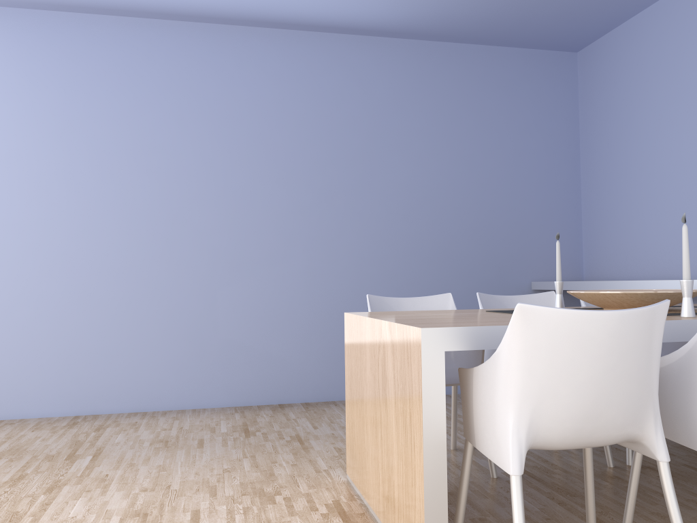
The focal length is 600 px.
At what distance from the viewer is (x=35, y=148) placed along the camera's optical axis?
3.98 m

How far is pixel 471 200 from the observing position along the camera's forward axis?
4.65m

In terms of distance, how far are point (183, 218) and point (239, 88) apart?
101 cm

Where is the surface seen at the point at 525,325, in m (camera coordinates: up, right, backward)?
(-0.16, 0.43, -1.49)

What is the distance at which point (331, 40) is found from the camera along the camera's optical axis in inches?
175

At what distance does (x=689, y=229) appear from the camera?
3.76 meters

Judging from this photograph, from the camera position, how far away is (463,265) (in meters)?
4.62

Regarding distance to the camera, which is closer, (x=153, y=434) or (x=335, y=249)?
(x=153, y=434)

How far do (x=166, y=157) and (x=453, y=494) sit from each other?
2933mm

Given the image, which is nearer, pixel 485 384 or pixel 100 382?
pixel 485 384

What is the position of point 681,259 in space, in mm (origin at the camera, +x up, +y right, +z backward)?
(15, 2113, -3836)

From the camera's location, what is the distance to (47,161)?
4.00 metres

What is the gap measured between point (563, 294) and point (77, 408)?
3.66m

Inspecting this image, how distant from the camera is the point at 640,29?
4.18 metres

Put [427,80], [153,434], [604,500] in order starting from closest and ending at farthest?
[604,500], [153,434], [427,80]

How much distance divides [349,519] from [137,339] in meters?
2.42

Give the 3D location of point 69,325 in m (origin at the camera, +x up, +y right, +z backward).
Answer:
(-0.42, -1.85, -3.99)

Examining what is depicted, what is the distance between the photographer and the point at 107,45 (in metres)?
4.11

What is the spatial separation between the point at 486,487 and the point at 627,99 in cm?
312

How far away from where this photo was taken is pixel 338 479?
2.60 metres

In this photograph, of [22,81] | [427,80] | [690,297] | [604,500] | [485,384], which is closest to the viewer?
[485,384]

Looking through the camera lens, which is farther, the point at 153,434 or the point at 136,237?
the point at 136,237

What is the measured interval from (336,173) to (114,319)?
1.84m
